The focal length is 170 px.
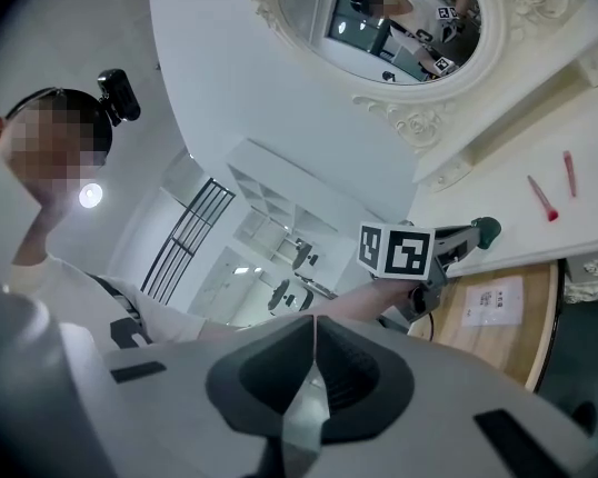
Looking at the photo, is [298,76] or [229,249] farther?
[229,249]

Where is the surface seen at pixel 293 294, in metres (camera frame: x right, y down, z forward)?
(-0.075, 0.759, 2.271)

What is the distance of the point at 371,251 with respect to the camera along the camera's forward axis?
0.664 ft

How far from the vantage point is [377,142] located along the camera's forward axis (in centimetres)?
58.1

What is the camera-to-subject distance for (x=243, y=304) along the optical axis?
4433 millimetres

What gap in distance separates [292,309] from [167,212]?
3.785 m

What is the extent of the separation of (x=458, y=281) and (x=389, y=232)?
15.87 inches

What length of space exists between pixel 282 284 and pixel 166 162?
4.003 m

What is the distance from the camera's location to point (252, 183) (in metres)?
1.315

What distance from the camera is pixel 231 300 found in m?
4.065

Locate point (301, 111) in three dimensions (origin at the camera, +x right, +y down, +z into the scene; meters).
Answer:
(0.001, -0.590, 0.664)

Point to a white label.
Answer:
[495,300]

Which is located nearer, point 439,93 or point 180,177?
point 439,93

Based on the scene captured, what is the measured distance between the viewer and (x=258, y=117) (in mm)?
876

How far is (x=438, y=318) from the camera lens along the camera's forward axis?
0.346 metres

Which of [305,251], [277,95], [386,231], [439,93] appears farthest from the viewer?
[305,251]

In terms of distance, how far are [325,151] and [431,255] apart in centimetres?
83.4

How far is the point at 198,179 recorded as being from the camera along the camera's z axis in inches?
148.11
